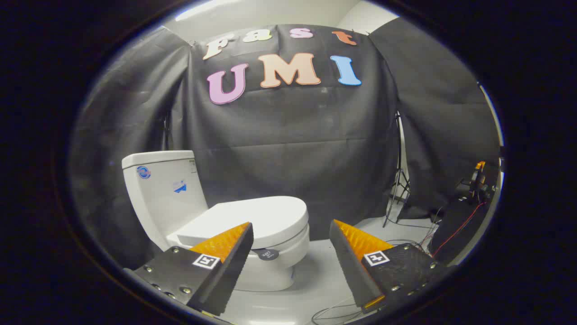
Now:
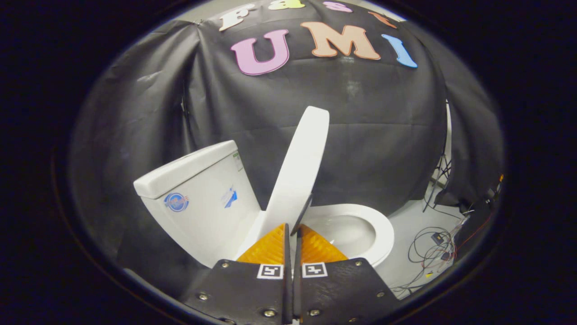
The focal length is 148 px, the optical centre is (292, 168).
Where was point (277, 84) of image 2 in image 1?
[234, 112]
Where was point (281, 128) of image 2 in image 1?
[233, 147]
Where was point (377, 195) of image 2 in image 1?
[320, 208]
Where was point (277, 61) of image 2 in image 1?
[236, 93]
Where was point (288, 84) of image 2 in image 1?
[241, 112]
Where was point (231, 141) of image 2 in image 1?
[190, 151]
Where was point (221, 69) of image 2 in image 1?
[197, 96]
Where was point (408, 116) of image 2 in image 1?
[344, 132]
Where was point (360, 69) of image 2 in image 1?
[300, 95]
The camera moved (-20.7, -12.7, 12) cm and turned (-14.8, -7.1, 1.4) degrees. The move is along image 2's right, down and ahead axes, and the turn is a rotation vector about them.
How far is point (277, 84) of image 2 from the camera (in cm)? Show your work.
Same point in image 1: (234, 112)
Lens distortion: too large to triangulate
Estimated depth ≈ 60.3 cm
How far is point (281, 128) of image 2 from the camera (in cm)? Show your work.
Same point in image 1: (233, 147)
Lens distortion: too large to triangulate
Estimated depth ≈ 68.4 cm
